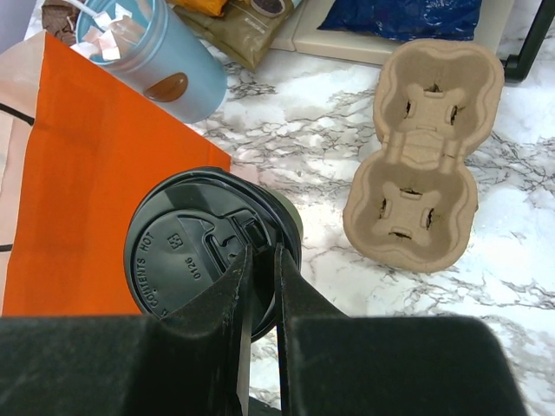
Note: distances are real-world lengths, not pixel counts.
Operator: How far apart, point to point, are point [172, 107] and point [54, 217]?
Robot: 263 millimeters
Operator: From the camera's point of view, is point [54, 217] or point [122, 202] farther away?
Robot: point [122, 202]
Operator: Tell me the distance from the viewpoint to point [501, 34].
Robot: 341 millimeters
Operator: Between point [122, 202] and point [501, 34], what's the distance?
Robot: 397 millimeters
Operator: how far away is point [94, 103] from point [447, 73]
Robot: 312 millimeters
